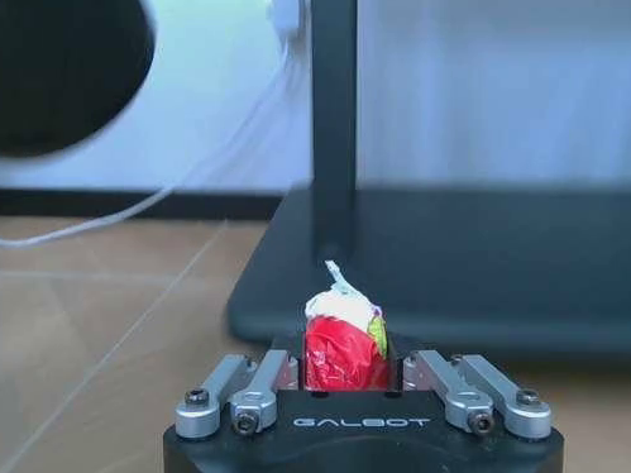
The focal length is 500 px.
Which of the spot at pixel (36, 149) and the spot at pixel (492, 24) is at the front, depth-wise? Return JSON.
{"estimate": "spot at pixel (36, 149)"}
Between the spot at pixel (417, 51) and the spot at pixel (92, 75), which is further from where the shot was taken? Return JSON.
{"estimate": "spot at pixel (417, 51)"}
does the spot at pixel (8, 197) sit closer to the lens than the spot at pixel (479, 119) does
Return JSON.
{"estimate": false}
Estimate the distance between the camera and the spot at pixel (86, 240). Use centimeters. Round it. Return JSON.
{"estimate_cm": 83}
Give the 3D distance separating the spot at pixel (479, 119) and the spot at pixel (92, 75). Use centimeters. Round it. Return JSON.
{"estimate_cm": 61}
